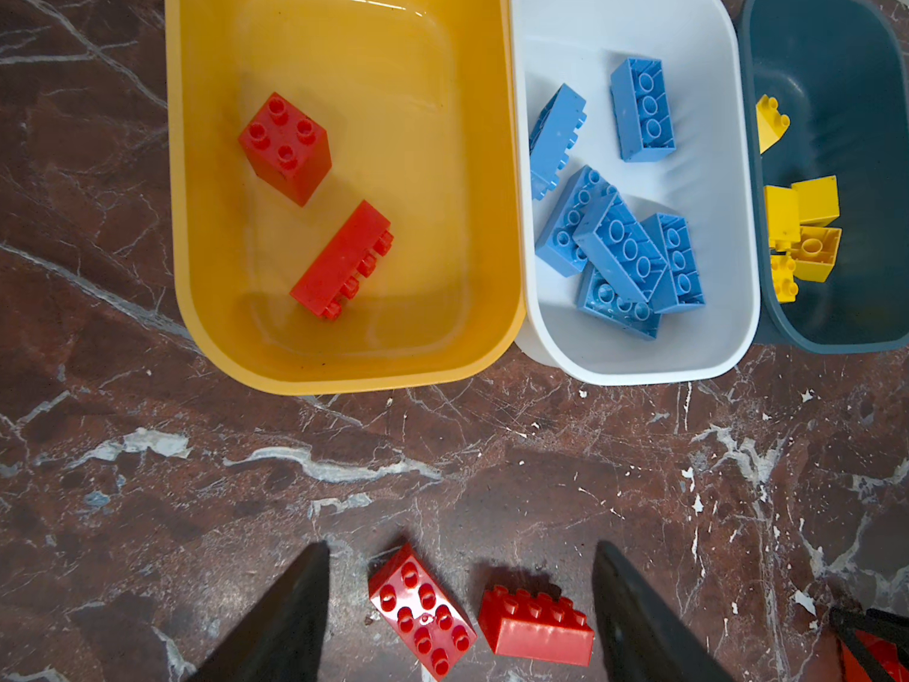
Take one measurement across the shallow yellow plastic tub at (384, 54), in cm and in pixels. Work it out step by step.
Actual span ~ 16.3 cm
Edge pixels: (172, 188), (516, 175)
Apparent span = sqrt((516 - 172)**2 + (188 - 175)**2) = 344 px
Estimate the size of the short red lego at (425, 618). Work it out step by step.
Actual span ~ 6.7 cm
Edge pixels: (384, 566), (458, 660)
Apparent span = sqrt((458 - 384)**2 + (660 - 566)**2) = 120 px
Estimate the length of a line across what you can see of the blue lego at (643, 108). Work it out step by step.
Actual span ~ 4.0 cm
Edge pixels: (615, 113), (668, 105)
Apparent span = sqrt((668 - 615)**2 + (113 - 105)**2) = 54 px
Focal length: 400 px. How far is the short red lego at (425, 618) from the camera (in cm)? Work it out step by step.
Distance from the camera = focal length * actual span / apparent span = 400 * 6.7 / 120 = 22.3 cm
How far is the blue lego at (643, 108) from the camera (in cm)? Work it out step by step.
Distance from the camera = focal length * actual span / apparent span = 400 * 4.0 / 54 = 29.6 cm
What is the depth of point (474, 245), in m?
0.266
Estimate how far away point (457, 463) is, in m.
0.263
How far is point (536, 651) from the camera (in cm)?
23.7
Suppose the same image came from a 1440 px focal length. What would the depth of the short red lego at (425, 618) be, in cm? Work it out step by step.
Distance from the camera = focal length * actual span / apparent span = 1440 * 6.7 / 120 = 80.4 cm
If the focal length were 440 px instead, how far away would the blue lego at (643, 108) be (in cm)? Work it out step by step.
Distance from the camera = focal length * actual span / apparent span = 440 * 4.0 / 54 = 32.6 cm
